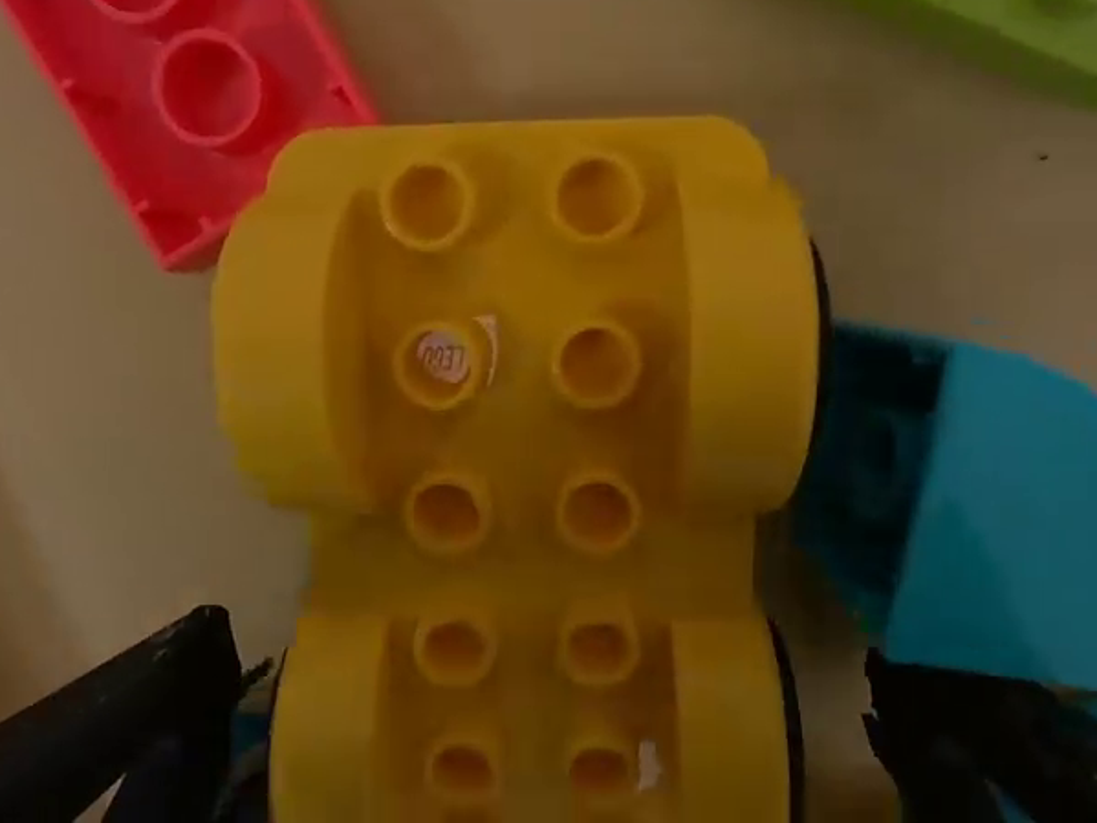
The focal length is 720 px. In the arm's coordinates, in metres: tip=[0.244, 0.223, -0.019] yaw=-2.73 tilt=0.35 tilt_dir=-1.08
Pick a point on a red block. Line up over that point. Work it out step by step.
Red block: pixel (191, 57)
Going straight down, the gripper lands at: (550, 649)
Offset right in the picture ≈ -0.043 m
Offset up in the picture ≈ 0.076 m
Picture right, in the arm's axes = (cos(yaw), sin(yaw)) = (cos(-2.73), sin(-2.73)) = (-0.916, -0.400)
Picture up, in the arm's axes = (-sin(yaw), cos(yaw)) = (0.400, -0.916)
Move = offset right * picture right + offset up * picture up = -0.043 * (-0.916, -0.400) + 0.076 * (0.400, -0.916) = (0.070, -0.052) m
New position = tip + move = (0.244, 0.223) + (0.070, -0.052) = (0.314, 0.171) m
Distance to move = sqrt(0.070^2 + (-0.052)^2) = 0.087 m
Lined up already (within 0.02 m)? 0.087 >= 0.02, so no
